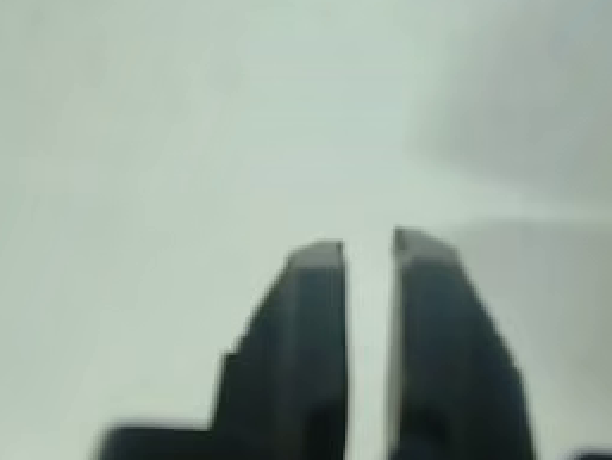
| point x=144, y=5 observed depth | 15 cm |
| point x=163, y=263 distance to camera | 18 cm |
| estimated depth of point x=101, y=70 | 17 cm |
| greater camera distance (point x=589, y=370, point x=32, y=382) | point x=32, y=382 |
| distance from camera to point x=584, y=253 | 12 cm |
| depth of point x=308, y=101 | 14 cm |
| point x=584, y=253 to point x=32, y=382 straight line | 18 cm |
| point x=101, y=70 / point x=144, y=5 distance | 2 cm |
